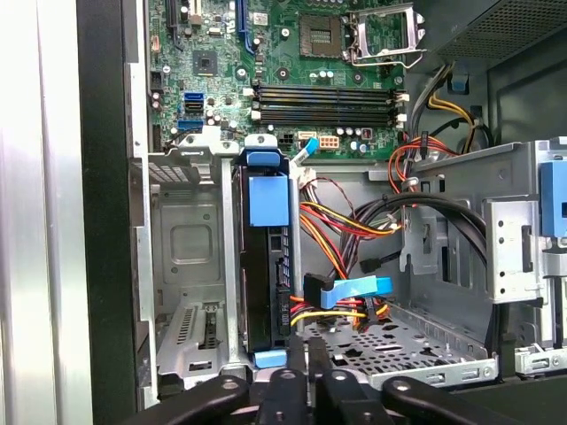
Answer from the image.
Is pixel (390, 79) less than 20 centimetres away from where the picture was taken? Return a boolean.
false
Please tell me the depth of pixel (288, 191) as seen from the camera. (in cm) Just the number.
19.3
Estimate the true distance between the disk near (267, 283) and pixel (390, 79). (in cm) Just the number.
26.3
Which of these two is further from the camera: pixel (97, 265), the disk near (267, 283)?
disk near (267, 283)
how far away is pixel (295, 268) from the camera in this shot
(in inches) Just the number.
7.7
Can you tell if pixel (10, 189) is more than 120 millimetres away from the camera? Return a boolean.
true
